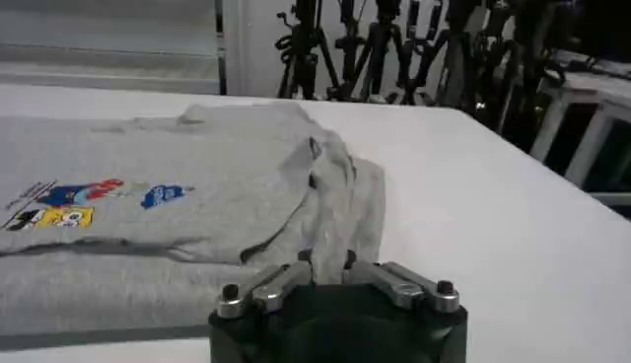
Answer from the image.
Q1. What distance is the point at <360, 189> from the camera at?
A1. Approximately 12.2in.

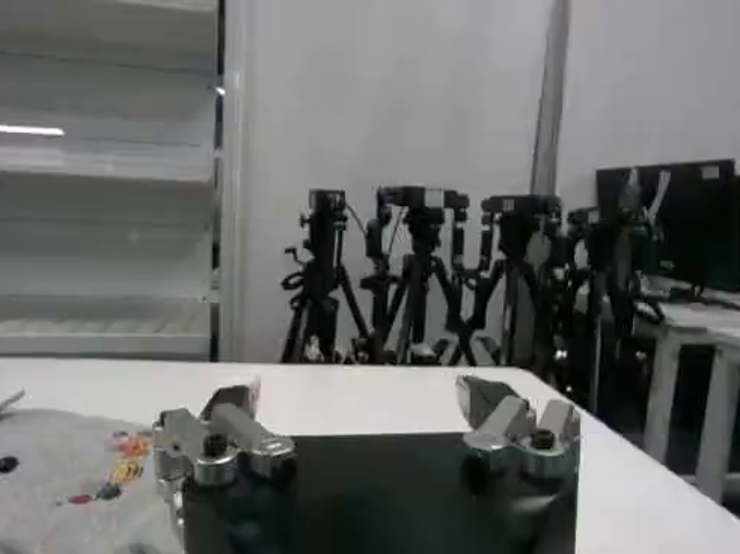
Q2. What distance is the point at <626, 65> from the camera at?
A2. Approximately 74.5in.

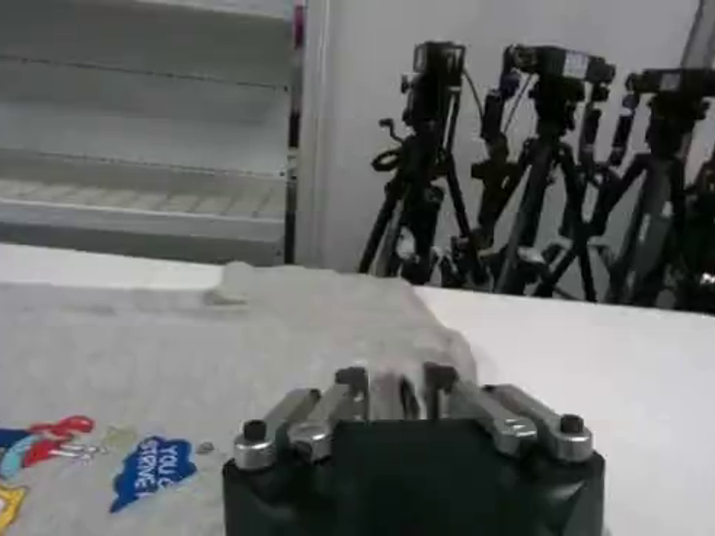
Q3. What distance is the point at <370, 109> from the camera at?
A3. Approximately 50.8in.

